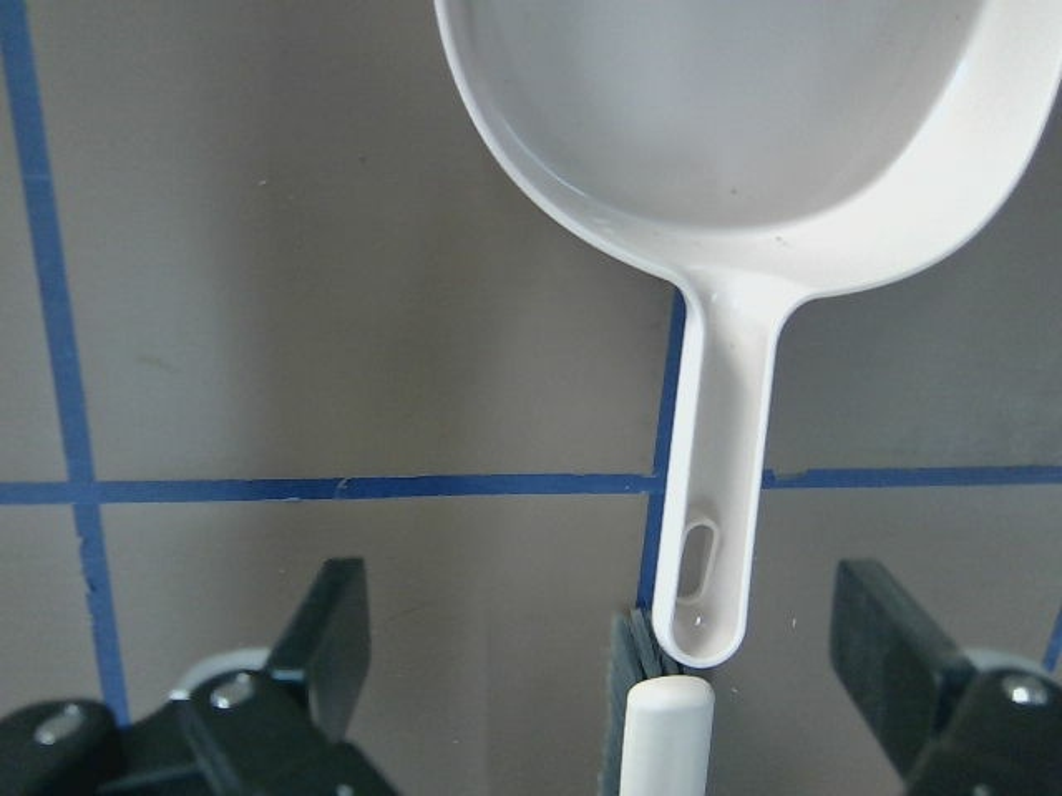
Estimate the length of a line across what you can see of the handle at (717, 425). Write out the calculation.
Physical size ≈ 13.6 cm
Opposite edges: (677, 658), (744, 274)
Size in the image = √((744 − 677)² + (658 − 274)²) = 390 px
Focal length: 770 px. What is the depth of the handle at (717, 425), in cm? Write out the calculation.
Distance = focal length × physical size ÷ size in the image = 770 × 13.6 ÷ 390 = 26.9 cm
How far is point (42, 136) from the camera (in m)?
0.25
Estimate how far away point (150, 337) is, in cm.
27.2
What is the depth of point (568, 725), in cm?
35.7
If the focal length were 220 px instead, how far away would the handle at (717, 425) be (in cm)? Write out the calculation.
Distance = focal length × physical size ÷ size in the image = 220 × 13.6 ÷ 390 = 7.7 cm
